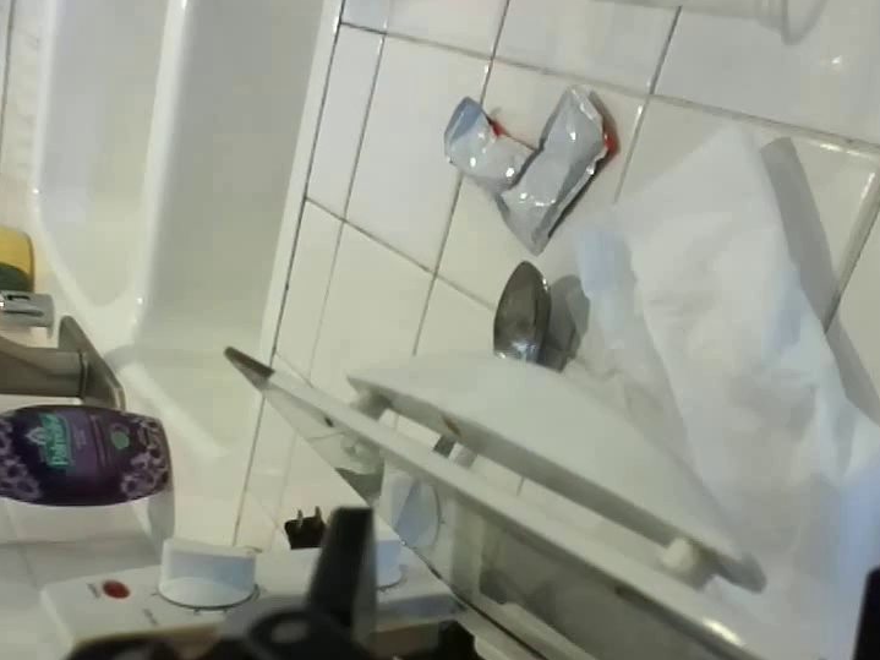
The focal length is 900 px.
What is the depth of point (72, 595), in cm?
34.0
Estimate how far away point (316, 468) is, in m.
0.598
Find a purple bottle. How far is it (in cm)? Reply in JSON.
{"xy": [64, 457], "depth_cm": 76.7}
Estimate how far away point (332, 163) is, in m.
0.584
